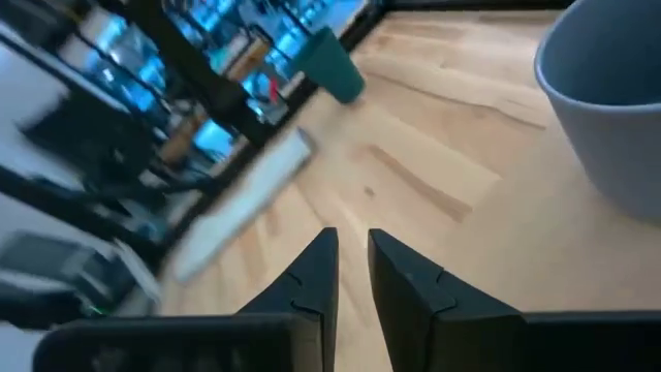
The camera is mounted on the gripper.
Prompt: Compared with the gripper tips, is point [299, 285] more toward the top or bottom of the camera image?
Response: Point [299, 285] is nearer the bottom of the camera image than the gripper tips.

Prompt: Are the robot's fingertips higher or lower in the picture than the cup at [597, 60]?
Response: The robot's fingertips are lower in the picture.

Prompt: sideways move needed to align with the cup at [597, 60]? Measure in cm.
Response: Best guess: 11.8 cm to the right.

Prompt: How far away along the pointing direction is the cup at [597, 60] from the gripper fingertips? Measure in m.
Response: Approximately 0.074 m.

